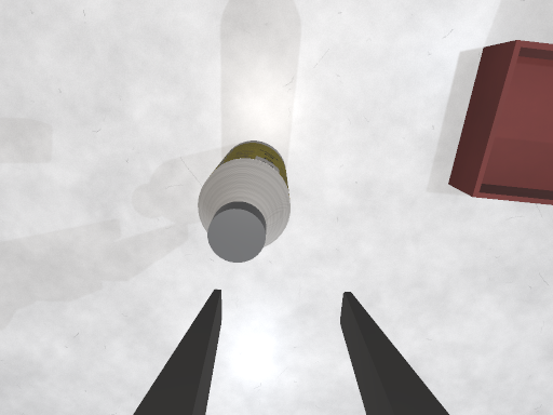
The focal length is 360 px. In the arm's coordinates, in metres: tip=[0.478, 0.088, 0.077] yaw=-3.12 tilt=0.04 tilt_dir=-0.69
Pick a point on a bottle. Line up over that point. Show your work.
Bottle: at (244, 191)
Where the gripper would land: (280, 235)
Error right in the picture ≈ -0.021 m
Error up in the picture ≈ 0.034 m
Picture right, in the arm's axes = (cos(yaw), sin(yaw)) = (cos(-3.12), sin(-3.12)) = (-1.000, -0.022)
Picture up, in the arm's axes = (-sin(yaw), cos(yaw)) = (0.022, -1.000)
Move = error right × picture right + error up × picture up = -0.021 × (-1.000, -0.022) + 0.034 × (0.022, -1.000) = (0.022, -0.034) m
New position = tip + move = (0.478, 0.088) + (0.022, -0.034) = (0.500, 0.054) m
Length of the move = √(0.022² + (-0.034)²) = 0.040 m
Lined up to begin with (within 0.02 m)? 0.040 ≥ 0.02, so no
